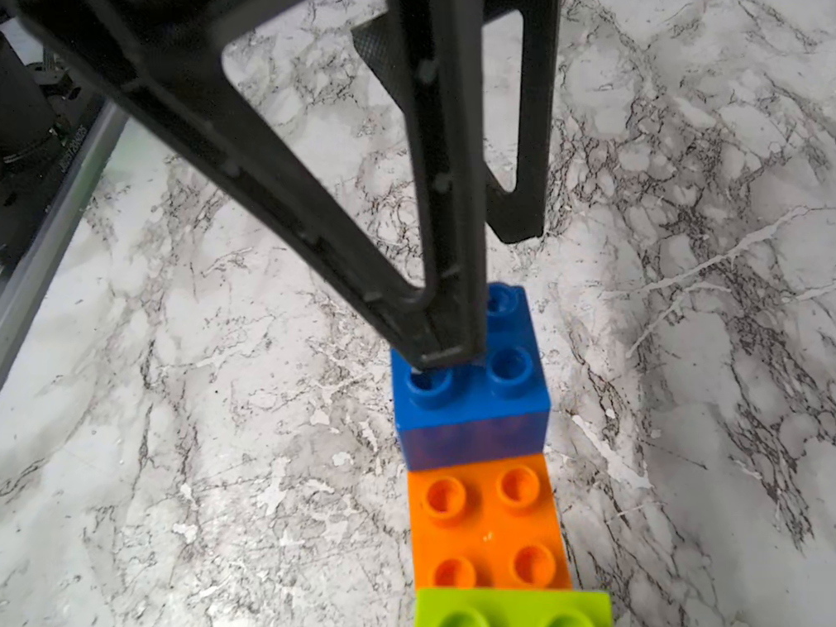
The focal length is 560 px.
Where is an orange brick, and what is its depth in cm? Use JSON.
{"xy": [483, 514], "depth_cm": 11.7}
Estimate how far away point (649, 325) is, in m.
0.308
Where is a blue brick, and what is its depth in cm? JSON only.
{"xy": [472, 410], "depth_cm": 11.2}
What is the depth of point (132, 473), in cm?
26.0
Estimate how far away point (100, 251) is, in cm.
33.4
